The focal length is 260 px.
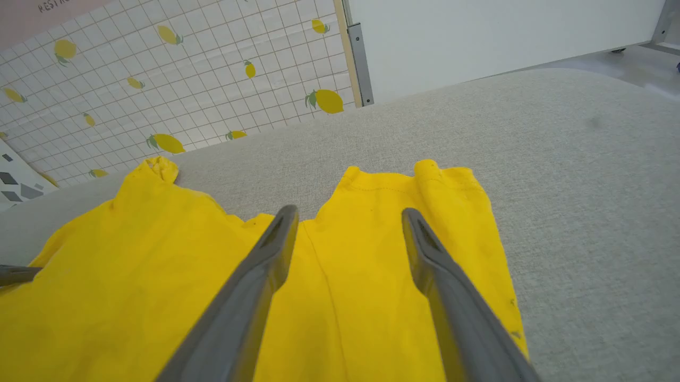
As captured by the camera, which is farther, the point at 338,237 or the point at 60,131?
the point at 60,131

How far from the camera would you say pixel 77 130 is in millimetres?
863

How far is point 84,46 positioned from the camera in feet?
2.314

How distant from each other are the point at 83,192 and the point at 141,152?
2.149ft

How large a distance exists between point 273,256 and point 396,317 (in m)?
0.082

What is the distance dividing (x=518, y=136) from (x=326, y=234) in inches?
7.57

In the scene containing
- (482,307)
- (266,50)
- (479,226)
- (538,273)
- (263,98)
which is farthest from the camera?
(263,98)

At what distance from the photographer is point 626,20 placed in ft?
2.859

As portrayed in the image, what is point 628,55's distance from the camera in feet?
3.152

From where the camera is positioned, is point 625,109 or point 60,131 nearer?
point 625,109

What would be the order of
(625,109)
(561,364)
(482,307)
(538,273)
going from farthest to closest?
1. (625,109)
2. (538,273)
3. (561,364)
4. (482,307)

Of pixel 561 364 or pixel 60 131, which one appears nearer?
pixel 561 364

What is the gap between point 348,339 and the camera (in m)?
0.127

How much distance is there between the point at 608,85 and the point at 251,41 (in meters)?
0.765

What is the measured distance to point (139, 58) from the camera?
28.98 inches

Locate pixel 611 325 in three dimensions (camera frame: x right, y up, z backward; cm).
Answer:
(11.9, -6.0, -10.9)

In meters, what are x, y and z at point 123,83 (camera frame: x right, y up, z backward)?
(-0.658, 0.323, -0.776)

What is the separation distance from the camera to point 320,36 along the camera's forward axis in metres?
0.727

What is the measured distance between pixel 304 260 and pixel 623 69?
140.3 cm

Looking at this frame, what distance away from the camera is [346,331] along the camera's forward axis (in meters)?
0.129

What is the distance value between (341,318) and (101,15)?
981 millimetres

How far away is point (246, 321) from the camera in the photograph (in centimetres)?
6.3

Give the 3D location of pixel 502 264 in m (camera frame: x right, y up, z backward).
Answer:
(0.084, -0.039, -0.136)
